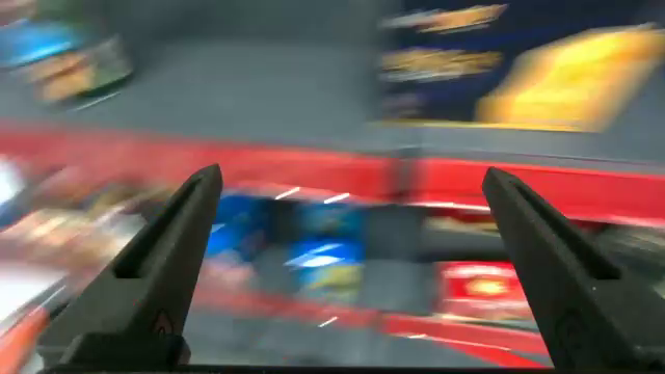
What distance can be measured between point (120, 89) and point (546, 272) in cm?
37.7

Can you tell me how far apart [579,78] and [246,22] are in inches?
12.89

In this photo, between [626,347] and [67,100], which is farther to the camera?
[67,100]

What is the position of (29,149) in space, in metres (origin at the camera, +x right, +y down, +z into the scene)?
(-0.294, -0.037, 0.322)

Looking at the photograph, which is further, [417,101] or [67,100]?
[67,100]

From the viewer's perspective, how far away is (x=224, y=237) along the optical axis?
0.496 metres

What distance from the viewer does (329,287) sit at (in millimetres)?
530

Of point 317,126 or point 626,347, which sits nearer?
point 626,347

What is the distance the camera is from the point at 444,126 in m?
0.235

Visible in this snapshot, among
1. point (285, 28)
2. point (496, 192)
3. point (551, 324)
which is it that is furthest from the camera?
point (285, 28)

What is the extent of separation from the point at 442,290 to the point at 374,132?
1.041 feet

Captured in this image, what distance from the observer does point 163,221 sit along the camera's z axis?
0.091 m

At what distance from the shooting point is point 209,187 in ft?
0.358

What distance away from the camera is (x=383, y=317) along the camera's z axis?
538 millimetres

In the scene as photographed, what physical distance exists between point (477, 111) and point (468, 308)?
0.342 meters

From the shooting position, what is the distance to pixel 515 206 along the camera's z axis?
10.0cm

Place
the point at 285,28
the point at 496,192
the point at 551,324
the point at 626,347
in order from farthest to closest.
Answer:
the point at 285,28 > the point at 496,192 > the point at 551,324 > the point at 626,347

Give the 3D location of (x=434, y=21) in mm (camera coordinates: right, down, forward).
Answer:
(55, -89, 179)

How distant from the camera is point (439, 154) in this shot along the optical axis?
22.3cm

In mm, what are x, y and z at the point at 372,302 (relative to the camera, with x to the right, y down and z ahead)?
(64, 187, 544)

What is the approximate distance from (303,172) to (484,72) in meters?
0.131

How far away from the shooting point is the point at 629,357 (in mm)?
61

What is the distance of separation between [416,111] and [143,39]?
1.082 feet
